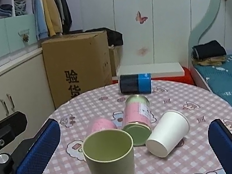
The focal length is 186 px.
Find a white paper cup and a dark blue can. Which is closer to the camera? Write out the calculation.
White paper cup: pixel (168, 134), depth ≈ 34.9 cm
Dark blue can: pixel (135, 82), depth ≈ 62.8 cm
Depths: 34.9 < 62.8
Closer: white paper cup
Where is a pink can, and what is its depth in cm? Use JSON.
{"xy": [137, 118], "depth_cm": 39.0}
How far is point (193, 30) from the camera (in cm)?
183.9
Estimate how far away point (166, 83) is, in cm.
71.3
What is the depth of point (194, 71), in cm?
174.6
